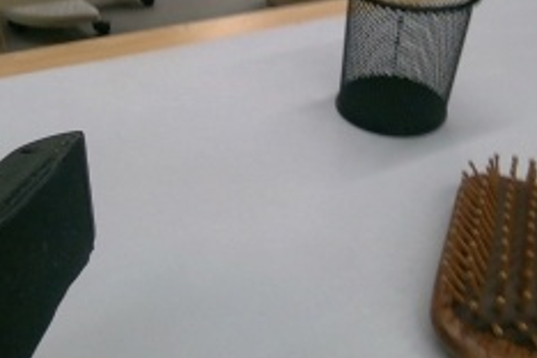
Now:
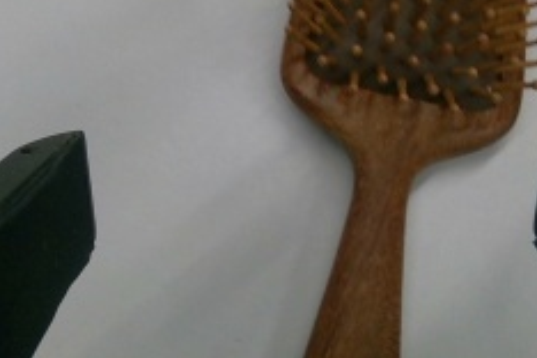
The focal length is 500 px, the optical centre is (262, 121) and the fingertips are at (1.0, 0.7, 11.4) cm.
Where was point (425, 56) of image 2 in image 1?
out of view
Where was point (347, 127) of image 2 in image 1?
out of view
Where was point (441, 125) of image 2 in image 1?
out of view
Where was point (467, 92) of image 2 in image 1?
out of view
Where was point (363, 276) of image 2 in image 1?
out of view
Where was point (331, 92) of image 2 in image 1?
[474, 337]
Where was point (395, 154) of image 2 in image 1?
out of view
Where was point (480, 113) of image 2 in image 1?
out of view
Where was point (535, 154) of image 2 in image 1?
out of view
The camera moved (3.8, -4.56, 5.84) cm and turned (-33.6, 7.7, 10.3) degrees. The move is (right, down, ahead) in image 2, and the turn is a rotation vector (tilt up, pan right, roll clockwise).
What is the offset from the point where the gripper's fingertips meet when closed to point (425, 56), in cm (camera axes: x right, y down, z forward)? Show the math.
In image 1: out of view, so can't triangulate
Depth ≈ 16.2 cm
Right of the camera = (x − centre x) × depth ÷ focal length = (425 − 262) × 16.2 ÷ 500 = 5.3 cm
Down from the camera = (y − centre y) × depth ÷ focal length = (56 − 121) × 16.2 ÷ 500 = -2.1 cm
Offset = (right, down, depth) − fingertips = (5.3, -2.1, 16.2) − (1.0, 0.7, 11.4) = (4.3, -2.8, 4.8) cm
Between the fingers? no
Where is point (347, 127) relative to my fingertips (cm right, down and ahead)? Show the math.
In image 1: out of view, so can't triangulate
Depth ≈ 16.4 cm
Right of the camera = (x − centre x) × depth ÷ focal length = (347 − 262) × 16.4 ÷ 500 = 2.8 cm
Down from the camera = (y − centre y) × depth ÷ focal length = (127 − 121) × 16.4 ÷ 500 = 0.2 cm
Offset = (right, down, depth) − fingertips = (2.8, 0.2, 16.4) − (1.0, 0.7, 11.4) = (1.8, -0.5, 5.0) cm
Between the fingers? no
